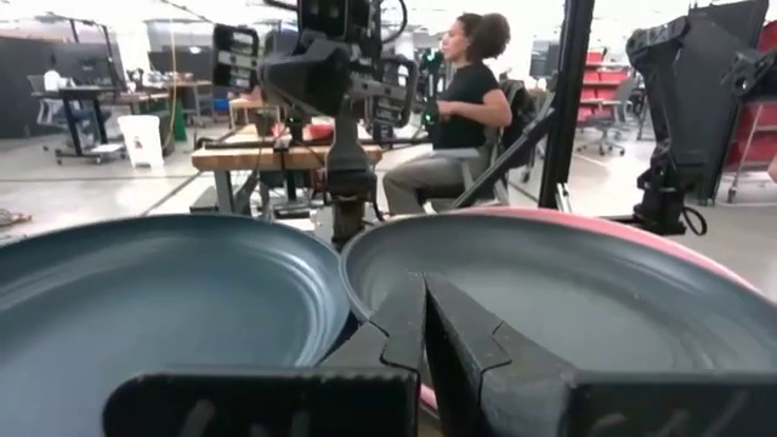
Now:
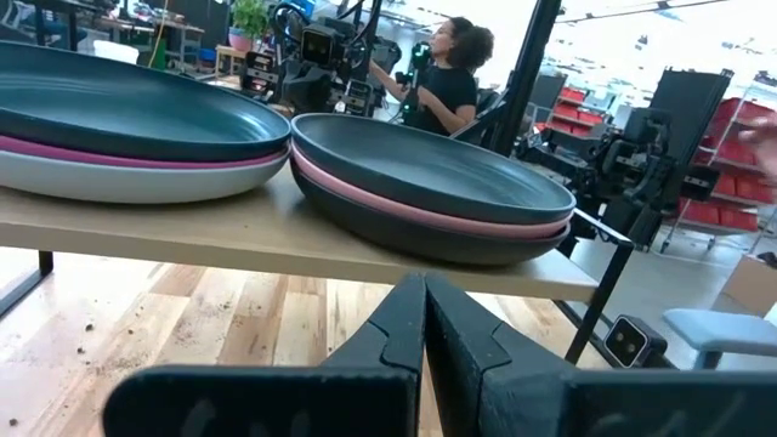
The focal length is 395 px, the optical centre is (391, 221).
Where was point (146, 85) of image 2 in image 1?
[162, 236]
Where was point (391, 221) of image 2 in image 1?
out of view
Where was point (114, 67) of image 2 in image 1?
[122, 225]
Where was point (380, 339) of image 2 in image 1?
on the gripper
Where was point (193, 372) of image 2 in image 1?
on the gripper
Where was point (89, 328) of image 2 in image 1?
out of view
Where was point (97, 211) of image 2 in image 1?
out of view
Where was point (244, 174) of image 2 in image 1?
hidden
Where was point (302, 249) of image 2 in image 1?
out of view
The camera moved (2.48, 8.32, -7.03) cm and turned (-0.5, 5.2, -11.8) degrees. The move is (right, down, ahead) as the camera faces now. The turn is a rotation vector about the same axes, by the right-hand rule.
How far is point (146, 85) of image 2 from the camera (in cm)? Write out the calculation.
Same point in image 1: (162, 236)
Lens distortion: small
Without the rotation = (162, 236) rotated by (0.5, -5.2, 11.8) degrees = (114, 180)
Parallax in y = 180 - 85 = 95 px
Pixels from centre = 180 - 221 = -41 px
Depth = (focal length · move down - pixels from centre · move ahead) / parallax = (395 · 8.32 - (-41) · (-7.03)) / 95 = (3286.4 - 288.23) / 95 = 2998.17 / 95 = 31.6 cm
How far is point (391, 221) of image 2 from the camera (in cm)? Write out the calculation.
Same point in image 1: out of view, so can't triangulate
Depth by eye ≈ 20.5 cm
